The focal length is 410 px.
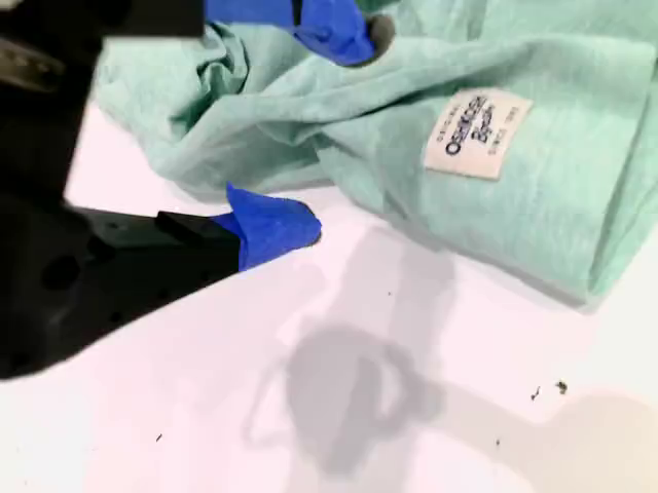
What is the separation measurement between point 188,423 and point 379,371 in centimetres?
10.3

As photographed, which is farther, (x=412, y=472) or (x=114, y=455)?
(x=114, y=455)

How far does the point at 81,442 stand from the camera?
0.227m

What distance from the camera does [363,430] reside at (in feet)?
0.520

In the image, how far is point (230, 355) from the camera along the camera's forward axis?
0.190 metres

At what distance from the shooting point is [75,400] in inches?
9.26

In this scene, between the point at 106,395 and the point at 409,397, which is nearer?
the point at 409,397

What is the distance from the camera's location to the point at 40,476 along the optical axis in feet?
0.781

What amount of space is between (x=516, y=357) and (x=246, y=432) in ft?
0.392

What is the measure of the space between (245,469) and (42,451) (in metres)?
0.151

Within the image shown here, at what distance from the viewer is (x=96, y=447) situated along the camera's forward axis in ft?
0.728

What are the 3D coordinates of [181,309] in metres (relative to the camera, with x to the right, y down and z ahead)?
(-0.078, 0.030, 0.208)

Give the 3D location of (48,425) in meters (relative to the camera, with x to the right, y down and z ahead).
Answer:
(-0.171, 0.105, 0.243)

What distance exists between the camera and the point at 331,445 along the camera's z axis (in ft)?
0.535

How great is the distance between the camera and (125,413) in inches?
8.47

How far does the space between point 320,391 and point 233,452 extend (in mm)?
53

